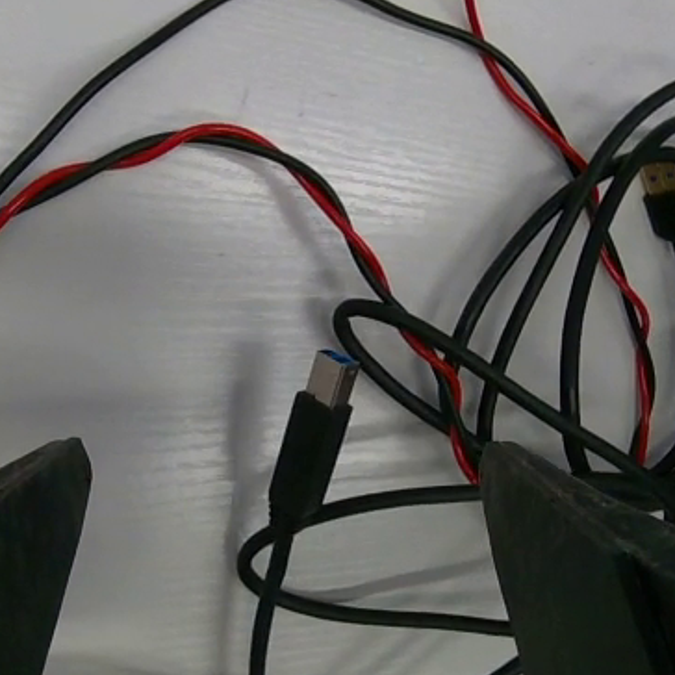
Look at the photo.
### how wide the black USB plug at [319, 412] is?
15 mm

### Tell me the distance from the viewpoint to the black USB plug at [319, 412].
192 mm

